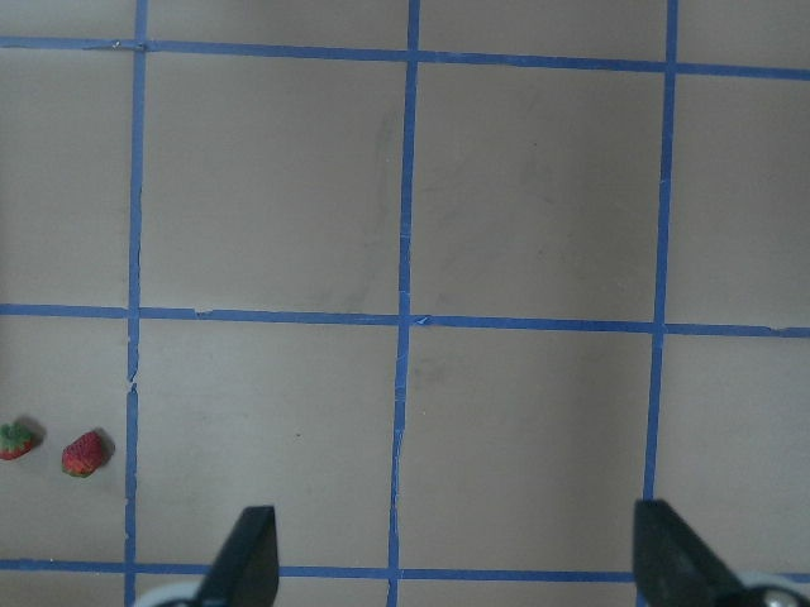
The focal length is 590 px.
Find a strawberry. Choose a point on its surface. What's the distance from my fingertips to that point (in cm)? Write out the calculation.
Where the fingertips would meet: at (451, 517), depth: about 16.0 cm
Strawberry: at (82, 455), depth: about 50.4 cm
Ahead = object depth - fingertip depth = 50.4 - 16.0 = 34.4 cm
Right of the fingertips: about -29.1 cm
Down from the fingertips: about 7.2 cm
Straight-line distance = sqrt(ahead^2 + right^2 + down^2) = sqrt(34.4^2 + (-29.1)^2 + 7.2^2) = 45.6 cm
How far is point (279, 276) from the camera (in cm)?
52.7
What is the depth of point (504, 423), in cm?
53.8
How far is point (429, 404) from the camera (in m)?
0.535
